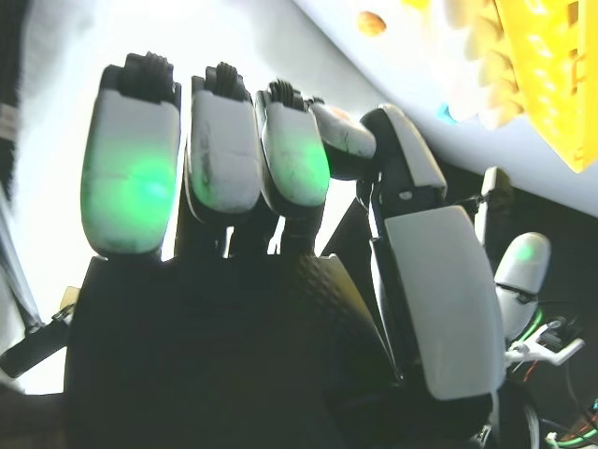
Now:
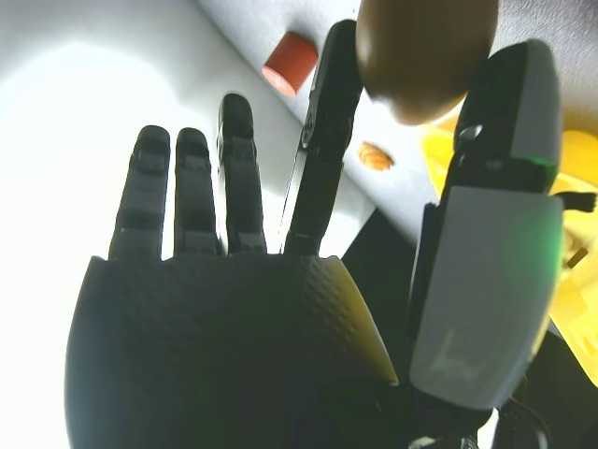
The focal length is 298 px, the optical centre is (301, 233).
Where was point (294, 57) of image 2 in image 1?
out of view
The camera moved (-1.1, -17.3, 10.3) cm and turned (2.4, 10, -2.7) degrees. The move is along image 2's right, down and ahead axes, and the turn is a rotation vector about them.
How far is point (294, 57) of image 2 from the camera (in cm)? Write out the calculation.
Match in image 1: out of view, so can't triangulate
Depth ≈ 20.3 cm
